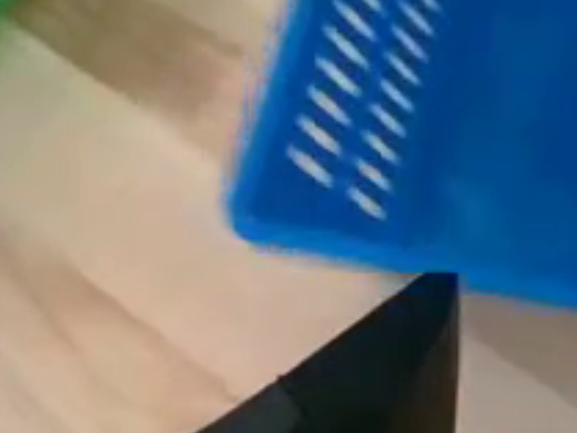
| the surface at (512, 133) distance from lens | 23 cm. |
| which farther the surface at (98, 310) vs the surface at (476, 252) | The surface at (98, 310). |
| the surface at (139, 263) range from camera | 26 cm. |
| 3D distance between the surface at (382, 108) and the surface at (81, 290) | 10 cm. |
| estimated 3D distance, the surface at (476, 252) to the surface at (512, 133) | 3 cm. |
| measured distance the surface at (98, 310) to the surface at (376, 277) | 8 cm. |
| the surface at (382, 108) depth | 22 cm. |
